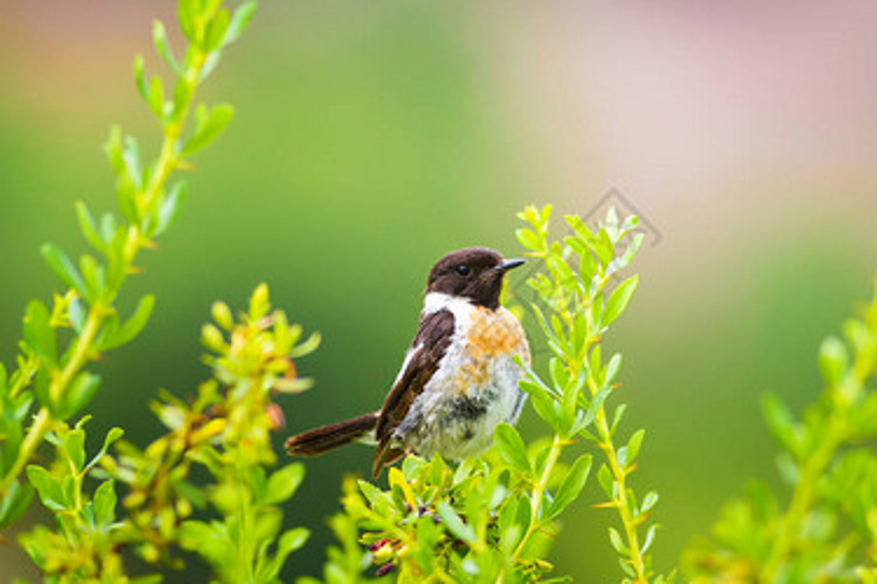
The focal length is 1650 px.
Input: Camera-to-small bird near (445, 372) range?
[A] 1.165 meters [B] 0.607 meters
Output: [B]
Input: Planning a pinch grasp on the small bird near (445, 372): how wide is it?
[A] 0.047 meters [B] 0.022 meters
Output: [A]
